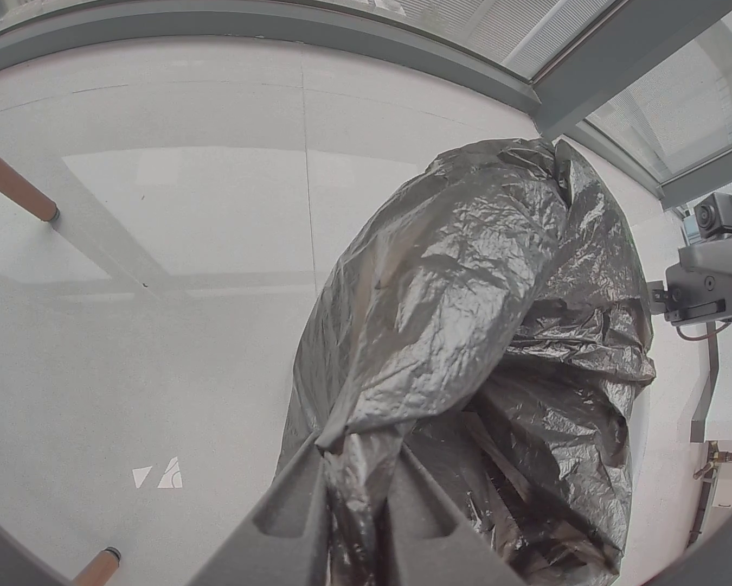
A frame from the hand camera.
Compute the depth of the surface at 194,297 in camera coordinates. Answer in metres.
0.279 meters
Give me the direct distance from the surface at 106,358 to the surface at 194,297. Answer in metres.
0.125 meters
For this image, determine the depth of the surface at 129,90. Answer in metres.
0.283 meters
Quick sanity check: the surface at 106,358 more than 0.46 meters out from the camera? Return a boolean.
false
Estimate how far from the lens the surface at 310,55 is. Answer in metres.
0.416 meters
